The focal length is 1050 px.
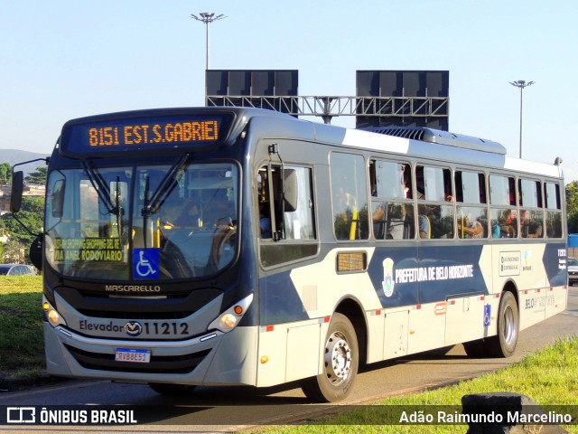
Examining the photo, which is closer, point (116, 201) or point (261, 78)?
point (116, 201)

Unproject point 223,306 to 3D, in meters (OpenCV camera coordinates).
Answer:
(-0.63, 0.86, 10.09)

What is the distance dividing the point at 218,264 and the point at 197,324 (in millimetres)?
609

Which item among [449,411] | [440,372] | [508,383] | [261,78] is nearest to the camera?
[449,411]

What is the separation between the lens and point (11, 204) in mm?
11359

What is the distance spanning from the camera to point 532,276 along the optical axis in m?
18.3

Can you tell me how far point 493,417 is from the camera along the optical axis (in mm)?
6996

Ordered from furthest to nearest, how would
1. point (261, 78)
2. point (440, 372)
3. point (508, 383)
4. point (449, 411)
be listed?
point (261, 78) → point (440, 372) → point (508, 383) → point (449, 411)

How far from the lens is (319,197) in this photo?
11.7 metres

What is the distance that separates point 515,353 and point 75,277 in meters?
9.25

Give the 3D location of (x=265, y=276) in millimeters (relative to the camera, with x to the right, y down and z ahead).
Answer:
(-237, 587, 10383)

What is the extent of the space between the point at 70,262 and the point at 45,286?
435mm

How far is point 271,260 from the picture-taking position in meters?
10.5

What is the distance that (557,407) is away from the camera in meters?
10.1

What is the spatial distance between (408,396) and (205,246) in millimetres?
2691

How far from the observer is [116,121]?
1109 cm

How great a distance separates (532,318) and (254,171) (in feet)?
30.7

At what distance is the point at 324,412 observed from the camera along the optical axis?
10938 mm

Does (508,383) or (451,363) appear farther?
(451,363)

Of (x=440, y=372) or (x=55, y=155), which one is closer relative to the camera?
(x=55, y=155)

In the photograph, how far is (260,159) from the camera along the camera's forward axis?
10531mm

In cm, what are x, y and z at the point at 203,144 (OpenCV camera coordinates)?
(-86, -73, 1050)

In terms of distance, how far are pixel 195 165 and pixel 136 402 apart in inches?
124
